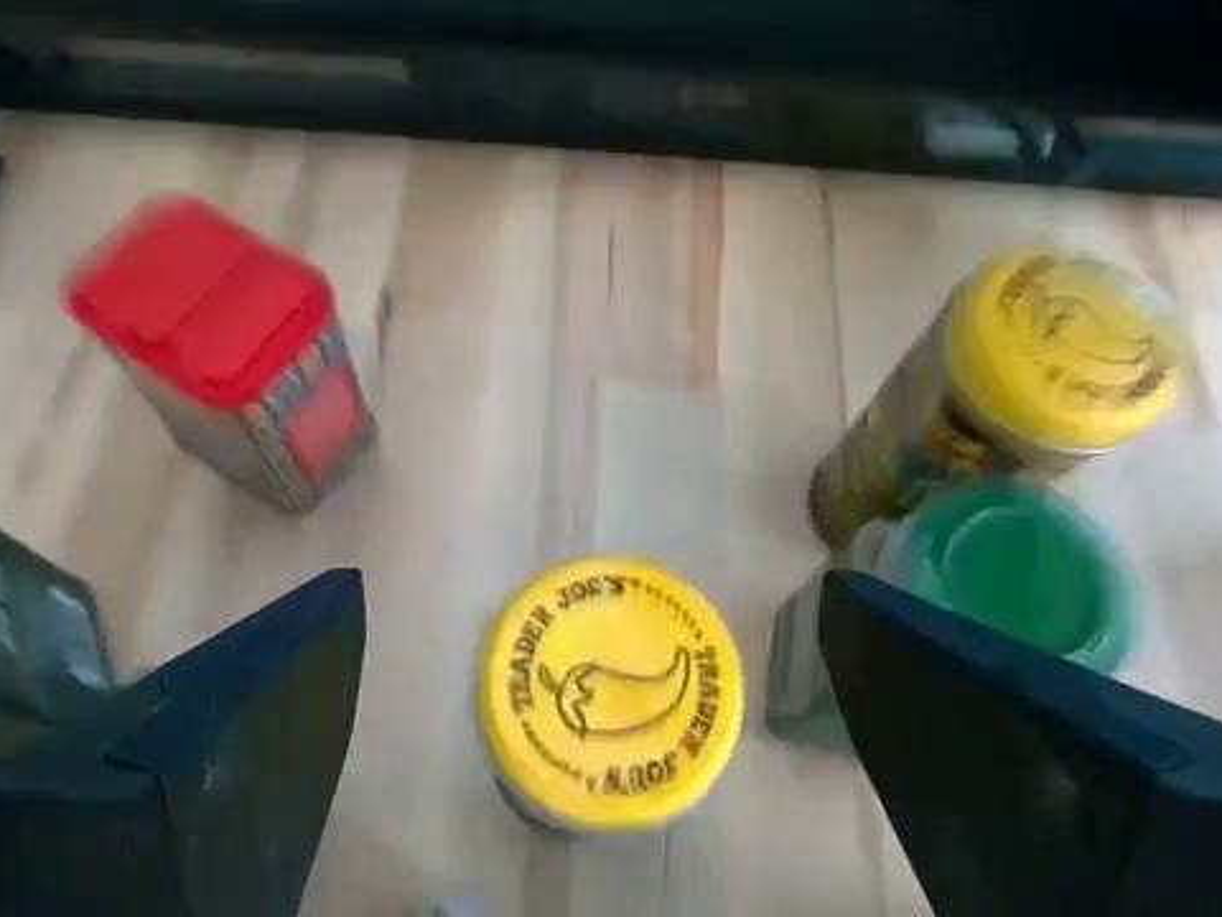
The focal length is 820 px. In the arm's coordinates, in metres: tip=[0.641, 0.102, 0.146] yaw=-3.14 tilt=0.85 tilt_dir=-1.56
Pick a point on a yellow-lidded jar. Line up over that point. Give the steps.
Yellow-lidded jar: pixel (609, 689)
Where the gripper would land: (577, 671)
Gap right in the image ≈ 0.005 m
Gap up in the image ≈ -0.003 m
Image right, in the arm's axes = (cos(yaw), sin(yaw)) = (cos(-3.14), sin(-3.14)) = (-1.000, -0.002)
Image up, in the arm's axes = (-sin(yaw), cos(yaw)) = (0.002, -1.000)
Move = gap right * image right + gap up * image up = 0.005 * (-1.000, -0.002) + (-0.003) * (0.002, -1.000) = (-0.005, 0.003) m
New position = tip + move = (0.641, 0.102) + (-0.005, 0.003) = (0.636, 0.105) m
Distance to move = sqrt((-0.005)^2 + 0.003^2) = 0.006 m
Lined up already (within 0.02 m)? 0.006 < 0.02, so yes
